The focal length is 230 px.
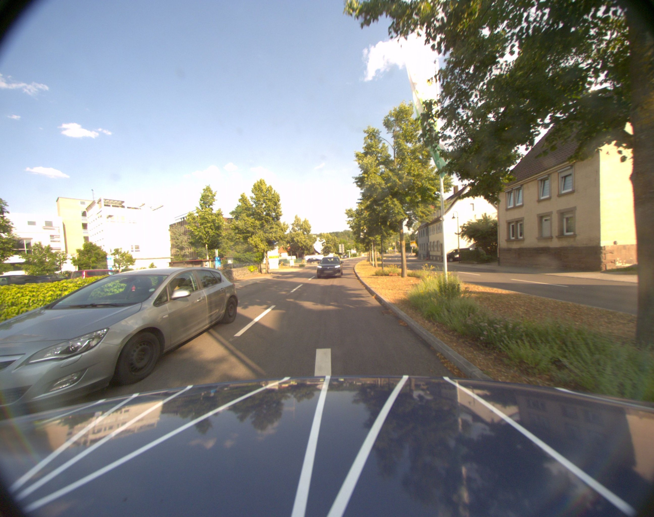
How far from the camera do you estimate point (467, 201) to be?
450cm

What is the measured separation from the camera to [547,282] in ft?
40.2

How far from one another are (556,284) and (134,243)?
75.1 metres

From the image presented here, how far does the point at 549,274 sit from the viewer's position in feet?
49.4

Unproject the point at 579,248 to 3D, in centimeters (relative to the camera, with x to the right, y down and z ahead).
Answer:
(1583, -77, 1449)

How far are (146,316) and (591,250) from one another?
2124cm

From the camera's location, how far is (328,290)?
11.8 meters

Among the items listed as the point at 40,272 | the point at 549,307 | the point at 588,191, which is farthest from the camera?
the point at 40,272

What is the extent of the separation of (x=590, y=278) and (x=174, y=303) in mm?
19202

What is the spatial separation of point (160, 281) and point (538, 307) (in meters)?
9.06

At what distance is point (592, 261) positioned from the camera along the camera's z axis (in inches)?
543

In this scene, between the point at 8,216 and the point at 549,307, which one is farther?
the point at 8,216

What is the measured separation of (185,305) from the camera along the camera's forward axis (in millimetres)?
3793

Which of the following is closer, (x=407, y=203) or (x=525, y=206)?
(x=407, y=203)

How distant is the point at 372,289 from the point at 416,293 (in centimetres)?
278

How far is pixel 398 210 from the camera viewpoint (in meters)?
11.5

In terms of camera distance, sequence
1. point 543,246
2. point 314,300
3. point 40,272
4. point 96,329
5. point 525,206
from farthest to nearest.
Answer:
point 40,272, point 525,206, point 543,246, point 314,300, point 96,329

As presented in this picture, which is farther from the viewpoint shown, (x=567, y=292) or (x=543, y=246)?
(x=543, y=246)

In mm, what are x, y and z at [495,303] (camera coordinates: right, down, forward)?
(5077, 1289, 6965)

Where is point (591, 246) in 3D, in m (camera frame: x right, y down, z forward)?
(15.89, -0.89, 13.86)

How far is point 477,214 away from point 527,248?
61.9 ft

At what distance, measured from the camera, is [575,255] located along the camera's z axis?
14.7 meters

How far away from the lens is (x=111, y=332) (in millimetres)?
2830
